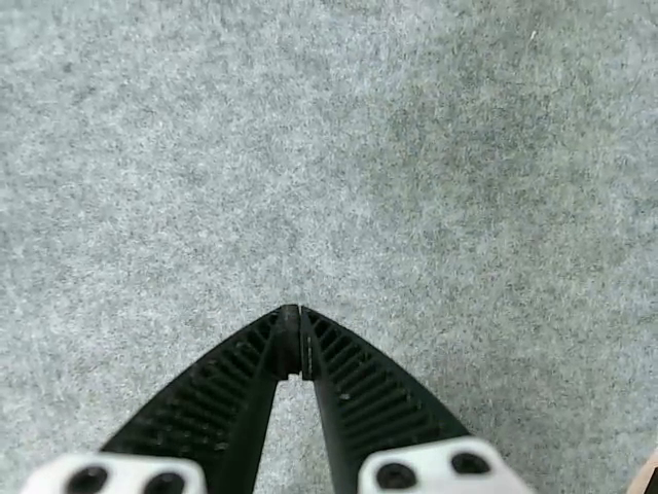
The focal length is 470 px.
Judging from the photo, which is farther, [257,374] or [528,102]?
[528,102]

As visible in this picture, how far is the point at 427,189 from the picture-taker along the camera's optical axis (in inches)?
8.44

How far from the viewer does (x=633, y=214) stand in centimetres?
21.4

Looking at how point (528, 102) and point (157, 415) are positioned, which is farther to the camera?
point (528, 102)

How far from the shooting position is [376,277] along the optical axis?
219 millimetres

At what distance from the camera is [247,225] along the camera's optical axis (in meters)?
0.219

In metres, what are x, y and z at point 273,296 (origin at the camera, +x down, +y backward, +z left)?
(0.026, -0.221, 0.019)

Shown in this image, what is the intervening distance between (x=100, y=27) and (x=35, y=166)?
0.071 meters

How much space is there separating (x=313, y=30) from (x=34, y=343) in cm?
19.7

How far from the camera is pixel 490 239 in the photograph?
21.5 cm

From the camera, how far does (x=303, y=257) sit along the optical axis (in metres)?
0.219

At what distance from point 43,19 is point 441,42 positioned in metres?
0.180

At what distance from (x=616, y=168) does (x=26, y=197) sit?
27.2 centimetres

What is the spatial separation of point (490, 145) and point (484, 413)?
0.407 ft

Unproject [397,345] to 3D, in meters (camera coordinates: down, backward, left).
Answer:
(0.049, -0.221, -0.039)

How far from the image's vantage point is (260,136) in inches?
8.46

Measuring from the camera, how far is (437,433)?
8.3 cm

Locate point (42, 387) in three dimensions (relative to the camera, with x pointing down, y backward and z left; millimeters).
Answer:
(71, -228, 132)

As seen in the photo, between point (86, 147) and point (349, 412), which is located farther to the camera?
point (86, 147)

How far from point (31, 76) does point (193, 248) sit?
10.8cm

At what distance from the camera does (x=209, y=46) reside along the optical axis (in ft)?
0.697
